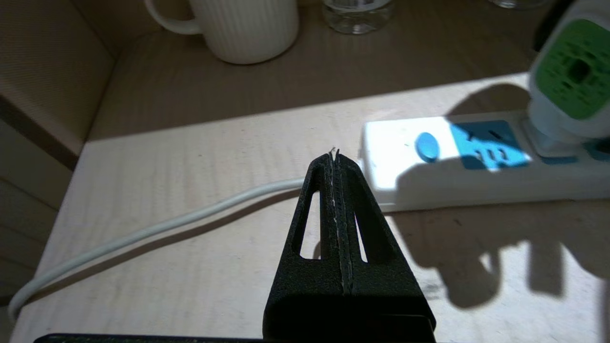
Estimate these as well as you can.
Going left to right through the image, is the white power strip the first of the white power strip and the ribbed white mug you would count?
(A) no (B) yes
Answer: A
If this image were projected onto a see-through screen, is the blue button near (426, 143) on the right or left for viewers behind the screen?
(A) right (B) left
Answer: B
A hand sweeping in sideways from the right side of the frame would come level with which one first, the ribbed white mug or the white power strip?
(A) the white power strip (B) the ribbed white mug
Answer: A
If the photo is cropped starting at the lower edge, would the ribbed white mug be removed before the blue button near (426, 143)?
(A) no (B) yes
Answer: A
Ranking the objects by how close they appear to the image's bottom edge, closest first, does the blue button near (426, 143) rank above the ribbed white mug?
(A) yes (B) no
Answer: A
